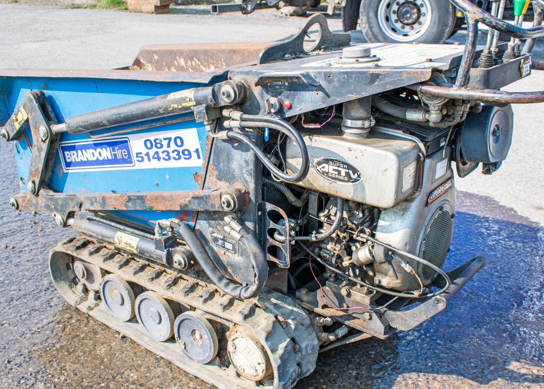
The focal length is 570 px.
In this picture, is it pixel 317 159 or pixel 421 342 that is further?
pixel 421 342

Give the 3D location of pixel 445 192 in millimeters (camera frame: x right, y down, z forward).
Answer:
(924, -11, 2999)

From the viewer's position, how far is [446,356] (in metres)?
3.25

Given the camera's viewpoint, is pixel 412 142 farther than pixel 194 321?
No

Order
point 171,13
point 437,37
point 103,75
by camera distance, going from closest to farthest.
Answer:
point 103,75 < point 437,37 < point 171,13

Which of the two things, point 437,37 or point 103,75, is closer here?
point 103,75

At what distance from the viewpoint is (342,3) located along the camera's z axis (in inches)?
383

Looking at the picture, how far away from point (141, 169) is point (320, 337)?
1.33 meters

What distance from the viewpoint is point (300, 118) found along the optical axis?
9.14 feet

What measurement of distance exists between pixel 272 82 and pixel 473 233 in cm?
272

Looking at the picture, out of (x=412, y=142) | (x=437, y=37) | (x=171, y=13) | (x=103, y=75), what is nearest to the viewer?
(x=412, y=142)

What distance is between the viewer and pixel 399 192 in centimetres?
250

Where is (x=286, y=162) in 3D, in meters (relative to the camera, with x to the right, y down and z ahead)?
(0.07, -0.16, 2.80)

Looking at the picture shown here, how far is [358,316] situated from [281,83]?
122 cm

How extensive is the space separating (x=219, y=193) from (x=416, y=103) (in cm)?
106

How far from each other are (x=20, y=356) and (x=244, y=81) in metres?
2.00

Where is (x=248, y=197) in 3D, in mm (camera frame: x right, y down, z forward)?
(-116, 15, 2814)

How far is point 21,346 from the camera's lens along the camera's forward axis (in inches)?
130

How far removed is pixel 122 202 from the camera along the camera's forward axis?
325 centimetres

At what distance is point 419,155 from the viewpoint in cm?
258

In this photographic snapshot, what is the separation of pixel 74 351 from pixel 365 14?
7503 mm

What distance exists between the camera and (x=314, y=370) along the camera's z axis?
3119 millimetres

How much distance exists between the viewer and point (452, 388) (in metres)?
3.00
